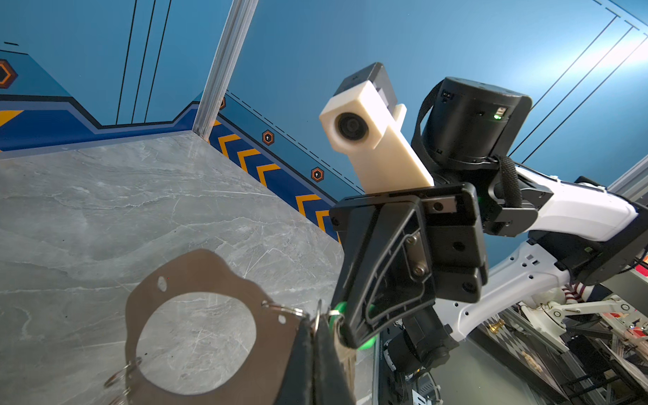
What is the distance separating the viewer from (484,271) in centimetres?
15.9

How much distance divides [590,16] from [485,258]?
690mm

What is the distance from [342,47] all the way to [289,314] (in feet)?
2.25

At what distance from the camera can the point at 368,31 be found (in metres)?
0.60

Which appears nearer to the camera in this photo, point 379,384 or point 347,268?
point 347,268

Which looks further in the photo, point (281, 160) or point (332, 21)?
point (281, 160)

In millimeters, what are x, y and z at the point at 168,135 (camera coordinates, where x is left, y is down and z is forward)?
(435, -175, 636)

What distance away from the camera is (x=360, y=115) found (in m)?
0.14

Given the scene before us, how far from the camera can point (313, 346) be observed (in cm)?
7.7

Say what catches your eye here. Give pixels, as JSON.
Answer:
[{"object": "keyring", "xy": [192, 270]}]

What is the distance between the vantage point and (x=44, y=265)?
28.7 centimetres

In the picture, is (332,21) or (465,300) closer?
(465,300)

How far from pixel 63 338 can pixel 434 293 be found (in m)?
0.39

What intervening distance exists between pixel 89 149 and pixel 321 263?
549 mm

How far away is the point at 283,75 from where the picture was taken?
2.242 feet

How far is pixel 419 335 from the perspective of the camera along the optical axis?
446 millimetres

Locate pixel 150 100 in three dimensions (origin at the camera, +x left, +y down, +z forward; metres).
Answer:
(0.440, -0.241, 0.571)

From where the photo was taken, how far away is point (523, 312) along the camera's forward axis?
1.10 m
